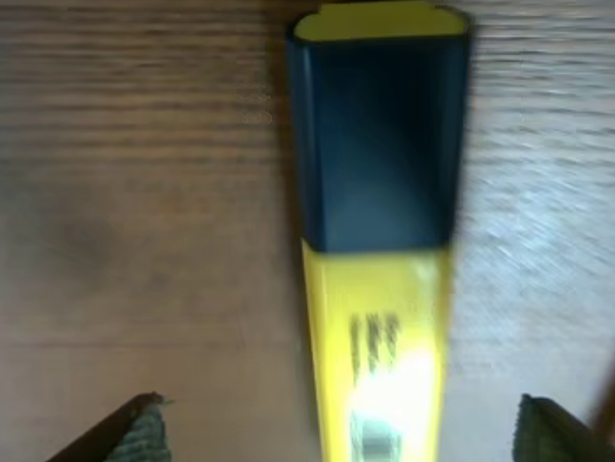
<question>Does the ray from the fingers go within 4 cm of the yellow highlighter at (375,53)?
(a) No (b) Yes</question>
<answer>(a) No</answer>
